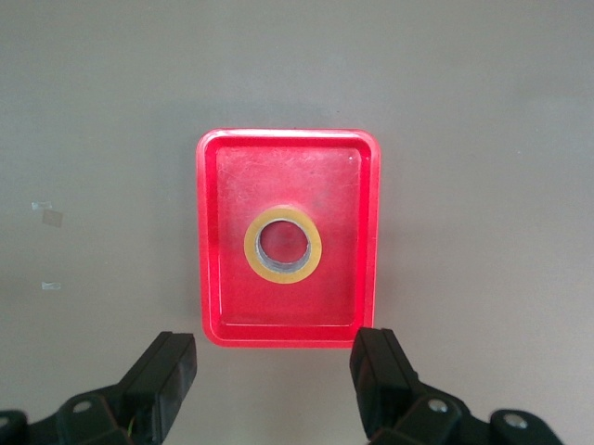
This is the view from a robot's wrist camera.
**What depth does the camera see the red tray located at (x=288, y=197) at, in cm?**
54.9 cm.

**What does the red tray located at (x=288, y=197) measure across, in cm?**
26.2 cm.

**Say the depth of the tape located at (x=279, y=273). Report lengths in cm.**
51.9 cm.

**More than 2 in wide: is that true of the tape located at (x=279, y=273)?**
Yes.

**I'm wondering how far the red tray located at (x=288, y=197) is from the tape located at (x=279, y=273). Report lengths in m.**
0.116 m.

